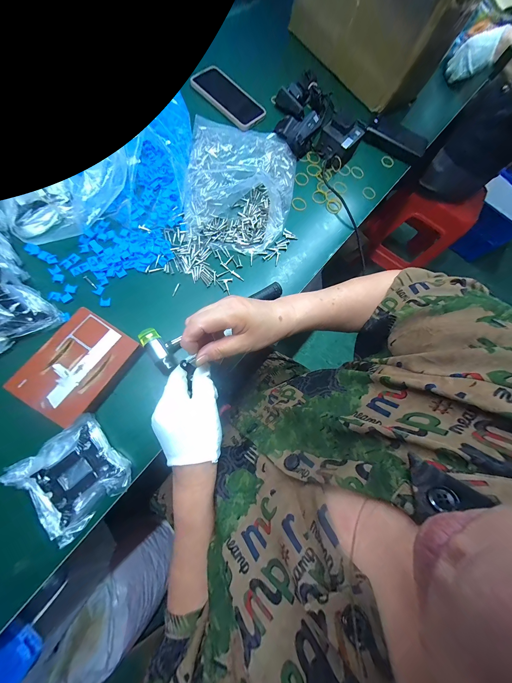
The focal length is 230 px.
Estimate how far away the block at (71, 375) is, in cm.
32.2
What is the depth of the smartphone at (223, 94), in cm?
51.2
